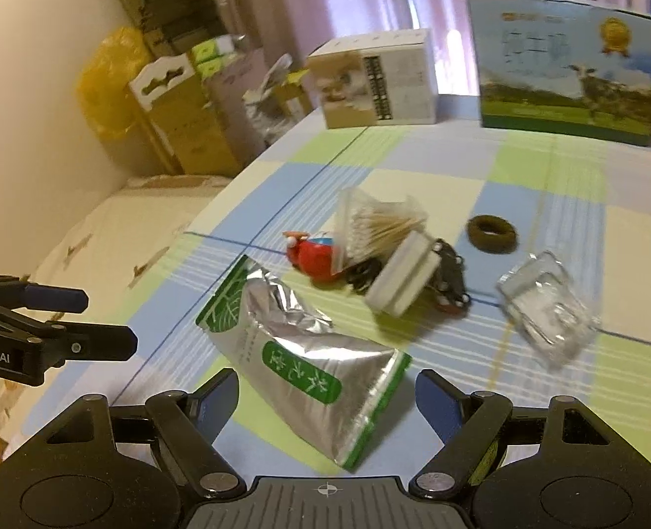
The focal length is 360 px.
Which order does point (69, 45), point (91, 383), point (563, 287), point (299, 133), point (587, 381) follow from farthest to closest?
point (69, 45)
point (299, 133)
point (91, 383)
point (563, 287)
point (587, 381)

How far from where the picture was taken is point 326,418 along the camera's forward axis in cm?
22.0

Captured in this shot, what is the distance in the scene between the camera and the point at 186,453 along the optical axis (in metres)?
0.063

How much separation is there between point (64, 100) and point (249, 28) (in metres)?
0.956

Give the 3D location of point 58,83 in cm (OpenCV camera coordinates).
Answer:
(-114.4, -80.7, 114.3)

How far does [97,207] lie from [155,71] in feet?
2.224

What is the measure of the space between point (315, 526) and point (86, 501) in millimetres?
38

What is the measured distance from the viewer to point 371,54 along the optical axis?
1.547 feet

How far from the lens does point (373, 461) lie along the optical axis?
21.1cm

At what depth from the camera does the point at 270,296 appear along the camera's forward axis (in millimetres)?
299

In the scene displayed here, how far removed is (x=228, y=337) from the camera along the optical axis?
0.287 metres

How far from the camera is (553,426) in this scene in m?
0.066

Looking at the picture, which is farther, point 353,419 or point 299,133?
point 299,133

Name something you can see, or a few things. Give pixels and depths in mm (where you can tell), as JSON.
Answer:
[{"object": "red toy", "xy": [316, 256], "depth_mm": 320}, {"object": "silver-and-green foil pouch", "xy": [308, 360], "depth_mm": 235}, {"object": "brown ring", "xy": [491, 234]}, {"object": "clear plastic packet", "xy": [548, 308]}, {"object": "white box", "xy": [404, 273], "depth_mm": 247}]

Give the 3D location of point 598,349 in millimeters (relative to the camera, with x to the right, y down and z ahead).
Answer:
(205, 60, 216)

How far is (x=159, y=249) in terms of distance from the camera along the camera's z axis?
3.375 ft

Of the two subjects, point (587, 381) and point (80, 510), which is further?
point (587, 381)

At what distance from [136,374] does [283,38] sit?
1.684m
